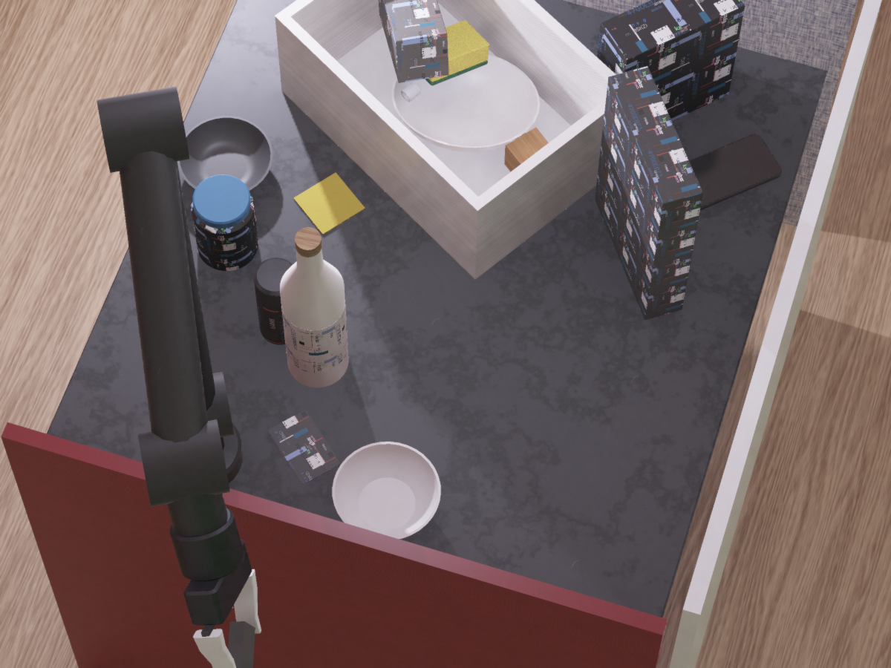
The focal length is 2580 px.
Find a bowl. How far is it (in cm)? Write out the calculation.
Position in the image: (387, 489)
Endpoints: (336, 472), (438, 502)
Apparent size = sqrt((438 - 336)^2 + (502 - 472)^2) = 106 px
True size: about 12.7 cm
Depth = focal length * true size / apparent size = 2580 * 12.7 / 106 = 309.1 cm
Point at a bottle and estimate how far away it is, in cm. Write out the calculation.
Position in the image: (314, 315)
Endpoints: (282, 309), (344, 305)
Apparent size = sqrt((344 - 282)^2 + (309 - 305)^2) = 62 px
True size: about 7.4 cm
Depth = focal length * true size / apparent size = 2580 * 7.4 / 62 = 307.9 cm
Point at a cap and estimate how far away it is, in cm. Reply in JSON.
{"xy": [410, 91], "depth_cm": 332.4}
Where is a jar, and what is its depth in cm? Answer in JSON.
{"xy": [224, 223], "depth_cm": 316.3}
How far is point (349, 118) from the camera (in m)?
3.261
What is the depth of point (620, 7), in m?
3.706
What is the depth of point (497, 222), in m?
3.181
